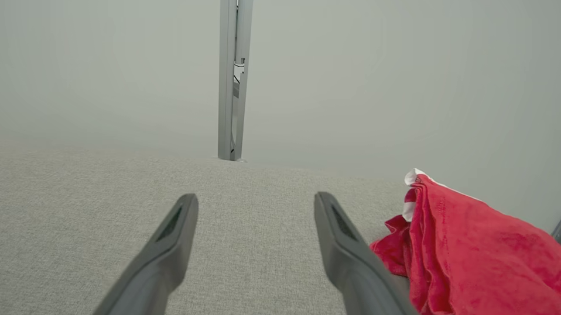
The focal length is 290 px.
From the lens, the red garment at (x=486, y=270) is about 0.223 meters away.
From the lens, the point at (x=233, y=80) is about 0.734 meters away.
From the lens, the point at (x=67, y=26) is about 0.655 meters away.
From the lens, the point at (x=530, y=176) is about 0.828 meters away.
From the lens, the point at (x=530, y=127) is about 0.775 meters away.
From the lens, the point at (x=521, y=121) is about 0.770 meters away.
